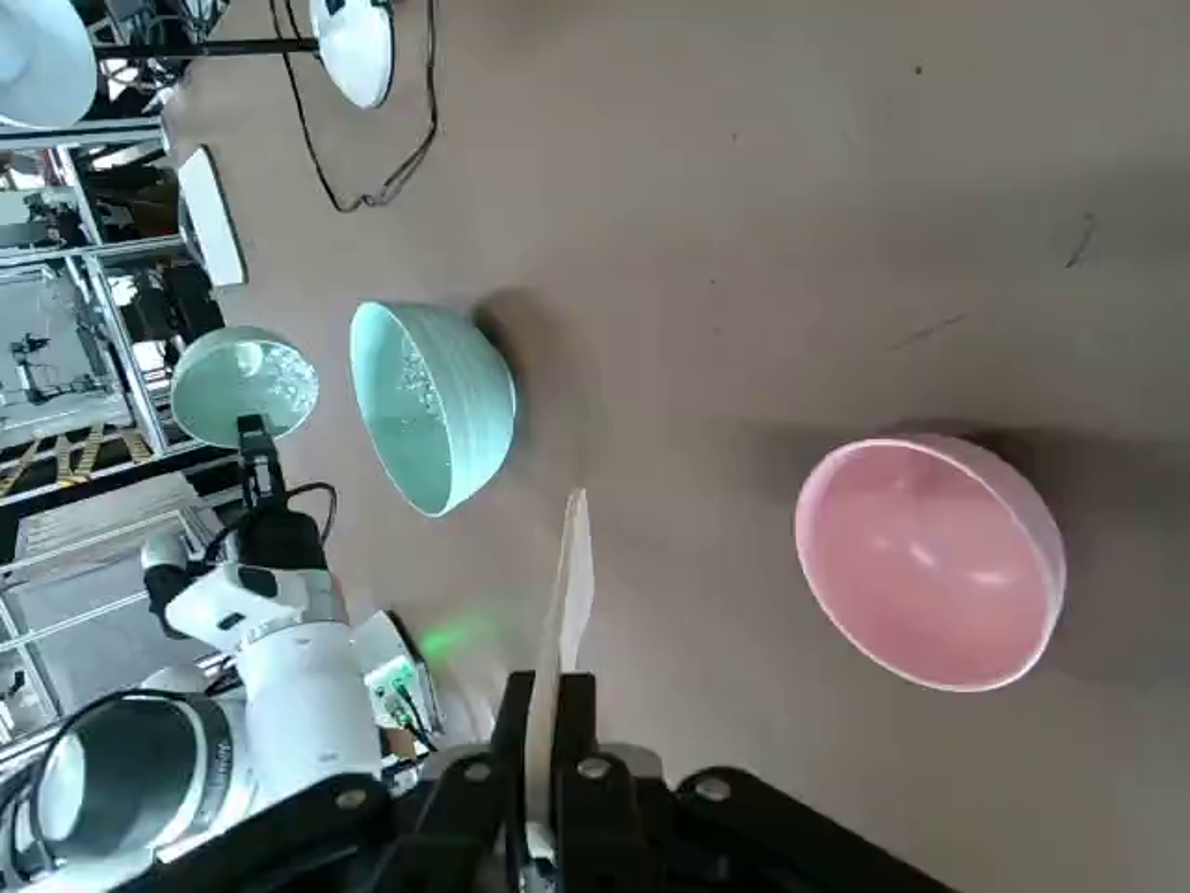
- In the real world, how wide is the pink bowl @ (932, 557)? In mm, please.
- 117 millimetres.
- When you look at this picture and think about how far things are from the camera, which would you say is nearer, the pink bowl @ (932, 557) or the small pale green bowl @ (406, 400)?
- The pink bowl.
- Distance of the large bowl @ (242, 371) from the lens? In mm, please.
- 585 millimetres.
